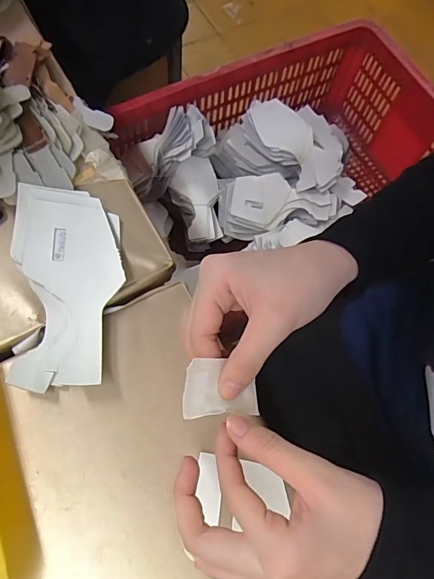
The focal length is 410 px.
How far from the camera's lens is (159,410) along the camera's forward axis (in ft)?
1.156

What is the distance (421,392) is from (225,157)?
24.12 inches

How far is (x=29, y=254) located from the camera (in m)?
0.379

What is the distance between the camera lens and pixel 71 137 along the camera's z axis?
0.443 meters

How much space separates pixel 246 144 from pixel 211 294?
2.051 ft

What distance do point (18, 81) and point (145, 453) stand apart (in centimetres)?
39.5

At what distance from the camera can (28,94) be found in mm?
422

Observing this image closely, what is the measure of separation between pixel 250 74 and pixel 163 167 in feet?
0.763

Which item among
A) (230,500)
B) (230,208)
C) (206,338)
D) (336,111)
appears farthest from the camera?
(336,111)

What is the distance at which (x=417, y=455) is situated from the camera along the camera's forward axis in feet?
1.188

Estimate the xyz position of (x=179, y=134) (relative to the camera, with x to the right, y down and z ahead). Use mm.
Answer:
(-68, -258, 731)

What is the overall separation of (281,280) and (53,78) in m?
0.391

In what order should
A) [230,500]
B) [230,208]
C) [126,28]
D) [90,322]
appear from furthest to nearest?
[126,28] > [230,208] > [90,322] > [230,500]

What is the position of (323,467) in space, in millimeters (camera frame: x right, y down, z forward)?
(55, 94, 215)

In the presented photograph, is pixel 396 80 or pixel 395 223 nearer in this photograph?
pixel 395 223

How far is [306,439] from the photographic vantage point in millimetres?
406

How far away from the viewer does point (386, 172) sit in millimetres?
932

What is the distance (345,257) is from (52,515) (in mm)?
293

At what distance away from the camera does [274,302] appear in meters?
0.241

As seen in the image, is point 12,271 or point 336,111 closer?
point 12,271

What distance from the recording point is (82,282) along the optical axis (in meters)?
0.379

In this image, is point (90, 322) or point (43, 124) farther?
point (43, 124)

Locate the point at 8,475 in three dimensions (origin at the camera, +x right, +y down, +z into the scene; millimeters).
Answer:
(-180, 161, 327)
